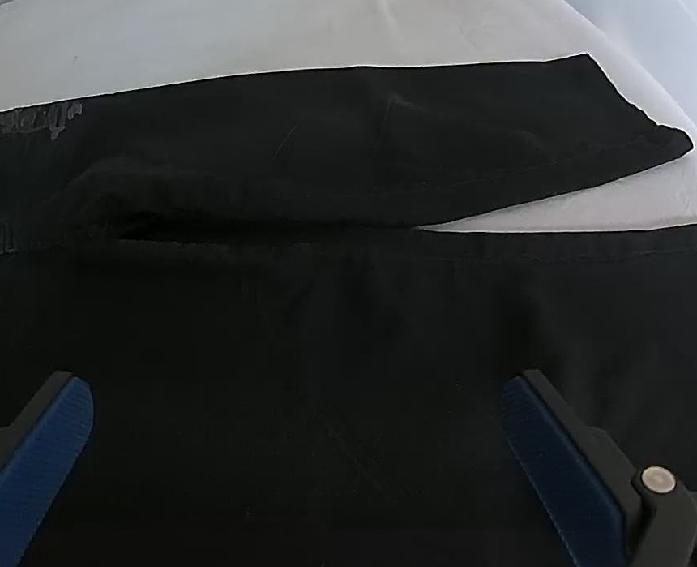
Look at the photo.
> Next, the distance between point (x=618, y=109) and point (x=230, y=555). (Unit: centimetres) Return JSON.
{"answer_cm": 44.2}
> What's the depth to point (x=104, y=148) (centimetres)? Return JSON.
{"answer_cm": 33.9}
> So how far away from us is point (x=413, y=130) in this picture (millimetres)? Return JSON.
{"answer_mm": 353}
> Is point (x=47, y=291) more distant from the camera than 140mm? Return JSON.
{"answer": true}
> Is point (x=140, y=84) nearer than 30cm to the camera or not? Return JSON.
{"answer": false}
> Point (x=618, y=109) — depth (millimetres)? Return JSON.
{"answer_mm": 385}
